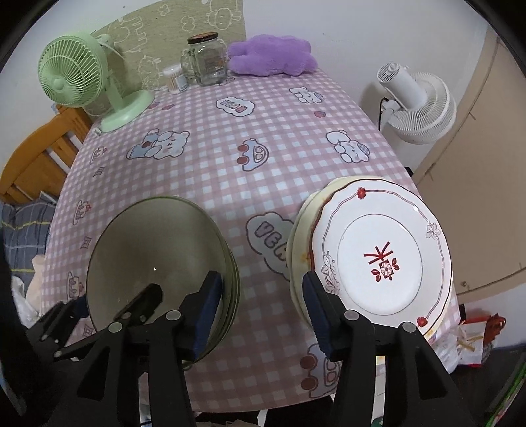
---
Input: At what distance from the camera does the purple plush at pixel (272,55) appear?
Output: 36.3 centimetres
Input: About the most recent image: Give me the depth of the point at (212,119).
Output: 33.4 centimetres
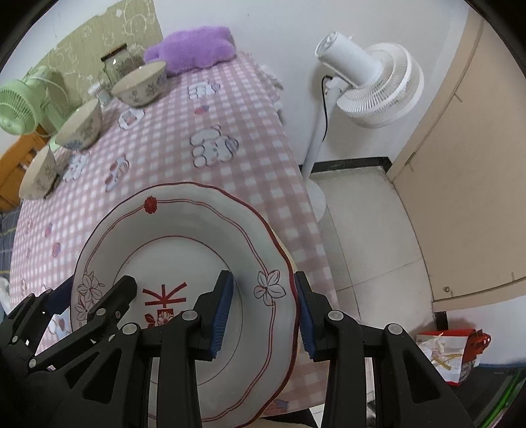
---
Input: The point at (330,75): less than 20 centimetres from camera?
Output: no
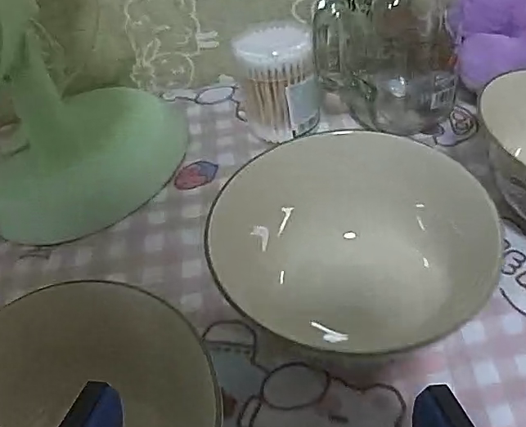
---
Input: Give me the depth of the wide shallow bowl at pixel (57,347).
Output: 19.7 centimetres
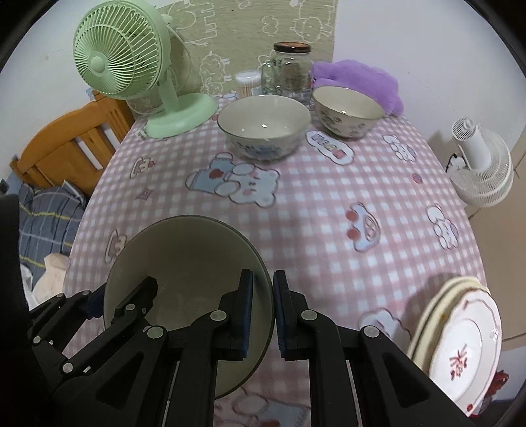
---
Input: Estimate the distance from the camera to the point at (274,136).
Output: 29.0 centimetres
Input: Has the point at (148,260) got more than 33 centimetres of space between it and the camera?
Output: no
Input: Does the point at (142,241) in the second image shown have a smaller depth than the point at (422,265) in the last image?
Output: yes
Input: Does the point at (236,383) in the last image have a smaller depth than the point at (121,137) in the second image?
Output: yes
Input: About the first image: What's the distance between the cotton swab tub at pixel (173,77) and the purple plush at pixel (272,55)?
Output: 24.6 centimetres
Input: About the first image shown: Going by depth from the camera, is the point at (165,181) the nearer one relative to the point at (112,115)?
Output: yes
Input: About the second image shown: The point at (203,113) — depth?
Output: 28.1 centimetres
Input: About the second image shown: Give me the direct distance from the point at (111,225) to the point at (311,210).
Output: 19.2 centimetres
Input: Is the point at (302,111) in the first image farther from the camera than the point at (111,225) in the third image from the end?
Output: yes
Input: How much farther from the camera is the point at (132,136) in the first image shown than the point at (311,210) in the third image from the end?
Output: 12.8 centimetres
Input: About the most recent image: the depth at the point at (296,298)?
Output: 8.9 centimetres
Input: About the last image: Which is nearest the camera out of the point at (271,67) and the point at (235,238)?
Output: the point at (235,238)
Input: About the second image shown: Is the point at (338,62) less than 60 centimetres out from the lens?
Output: yes
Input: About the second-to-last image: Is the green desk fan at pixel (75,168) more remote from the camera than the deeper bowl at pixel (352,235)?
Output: yes
